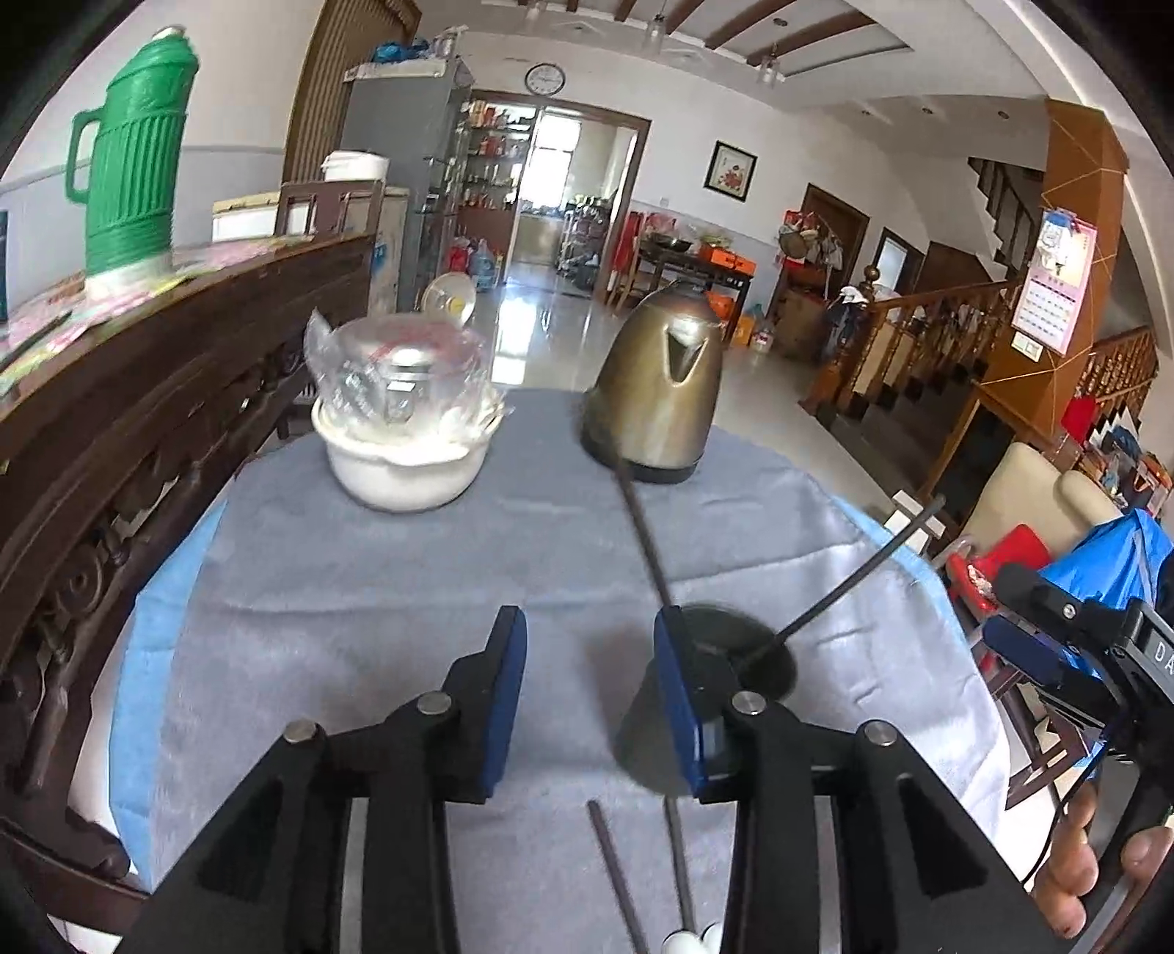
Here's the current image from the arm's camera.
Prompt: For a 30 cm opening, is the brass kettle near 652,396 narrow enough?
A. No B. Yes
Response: B. Yes

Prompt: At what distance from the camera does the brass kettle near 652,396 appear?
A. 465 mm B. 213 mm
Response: A. 465 mm

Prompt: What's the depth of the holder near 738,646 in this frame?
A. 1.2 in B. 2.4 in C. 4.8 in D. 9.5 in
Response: D. 9.5 in

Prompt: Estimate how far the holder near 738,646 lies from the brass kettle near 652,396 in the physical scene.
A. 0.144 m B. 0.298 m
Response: B. 0.298 m

